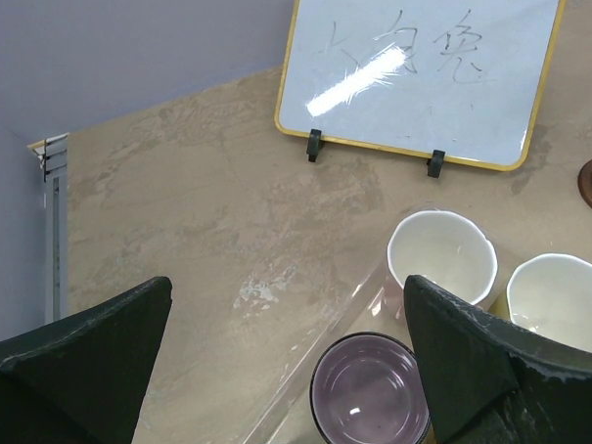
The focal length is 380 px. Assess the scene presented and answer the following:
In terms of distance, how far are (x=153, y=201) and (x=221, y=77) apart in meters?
0.228

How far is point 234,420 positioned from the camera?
14.06 inches

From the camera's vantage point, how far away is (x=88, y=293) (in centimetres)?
44.5

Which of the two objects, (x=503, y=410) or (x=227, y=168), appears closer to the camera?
(x=503, y=410)

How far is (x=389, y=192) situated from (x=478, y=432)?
0.383 m

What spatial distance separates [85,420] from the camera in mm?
92

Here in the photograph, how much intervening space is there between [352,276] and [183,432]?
0.734ft

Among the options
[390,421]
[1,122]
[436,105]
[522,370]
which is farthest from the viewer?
[1,122]

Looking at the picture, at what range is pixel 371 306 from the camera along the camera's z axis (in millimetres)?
390

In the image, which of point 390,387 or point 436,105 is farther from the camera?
point 436,105

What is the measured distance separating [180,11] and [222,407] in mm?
481

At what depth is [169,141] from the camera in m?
0.544

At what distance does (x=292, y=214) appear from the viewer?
1.499ft

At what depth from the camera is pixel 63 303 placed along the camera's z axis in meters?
0.453

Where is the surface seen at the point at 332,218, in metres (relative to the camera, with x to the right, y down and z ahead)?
(0.043, -0.004, 0.447)

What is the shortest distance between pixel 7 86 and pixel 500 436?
2.133 ft

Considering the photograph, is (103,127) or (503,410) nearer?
(503,410)

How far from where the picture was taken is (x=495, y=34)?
41.1 centimetres

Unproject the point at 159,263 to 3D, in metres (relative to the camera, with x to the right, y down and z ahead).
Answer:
(-0.161, 0.049, 0.451)

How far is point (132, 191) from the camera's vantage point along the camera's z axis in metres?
0.510

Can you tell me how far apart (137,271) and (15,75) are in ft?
1.029

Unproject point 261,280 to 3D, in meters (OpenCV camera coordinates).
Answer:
(-0.038, 0.064, 0.422)

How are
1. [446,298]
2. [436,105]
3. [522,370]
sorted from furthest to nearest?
1. [436,105]
2. [446,298]
3. [522,370]
